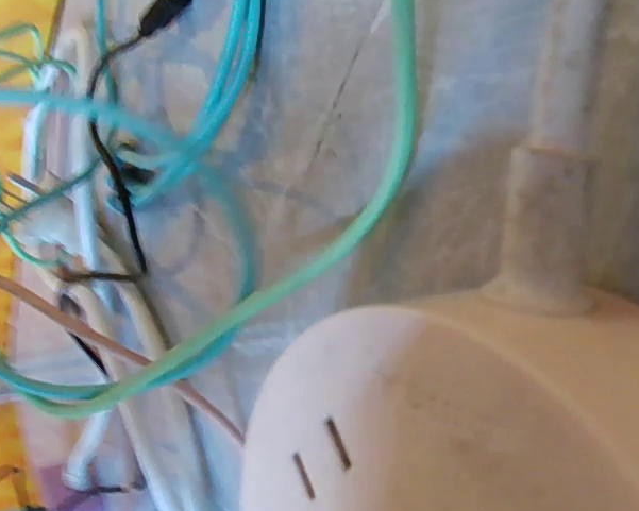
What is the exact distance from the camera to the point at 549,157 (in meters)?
0.087

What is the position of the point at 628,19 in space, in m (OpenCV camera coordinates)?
(0.040, -0.032, 0.082)

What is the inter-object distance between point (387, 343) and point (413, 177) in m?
0.049

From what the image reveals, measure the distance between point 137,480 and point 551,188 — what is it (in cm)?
25.1

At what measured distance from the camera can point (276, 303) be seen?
0.167m

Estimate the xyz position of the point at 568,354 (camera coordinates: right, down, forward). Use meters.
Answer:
(0.025, 0.010, 0.068)

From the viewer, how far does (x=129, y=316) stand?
0.882 feet

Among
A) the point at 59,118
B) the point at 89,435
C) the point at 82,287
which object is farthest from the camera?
the point at 59,118

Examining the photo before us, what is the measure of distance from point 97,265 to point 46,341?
208 mm

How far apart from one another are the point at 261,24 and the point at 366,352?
106mm

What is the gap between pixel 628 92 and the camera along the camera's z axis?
8.4 cm

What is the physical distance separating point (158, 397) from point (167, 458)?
0.073 ft

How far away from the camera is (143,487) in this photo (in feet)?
0.926

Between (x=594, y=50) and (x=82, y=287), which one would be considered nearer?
(x=594, y=50)

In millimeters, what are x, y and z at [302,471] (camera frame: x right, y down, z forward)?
(-2, 31, 100)

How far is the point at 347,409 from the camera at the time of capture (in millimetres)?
89

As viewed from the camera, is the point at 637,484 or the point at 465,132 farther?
the point at 465,132

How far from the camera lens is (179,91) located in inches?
8.33

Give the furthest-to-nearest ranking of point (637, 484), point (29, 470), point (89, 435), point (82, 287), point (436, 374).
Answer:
point (29, 470)
point (89, 435)
point (82, 287)
point (436, 374)
point (637, 484)

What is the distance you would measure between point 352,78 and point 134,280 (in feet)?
0.476

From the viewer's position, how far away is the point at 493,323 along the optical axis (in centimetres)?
7.3

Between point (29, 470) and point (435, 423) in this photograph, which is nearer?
point (435, 423)

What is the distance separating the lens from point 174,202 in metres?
0.220
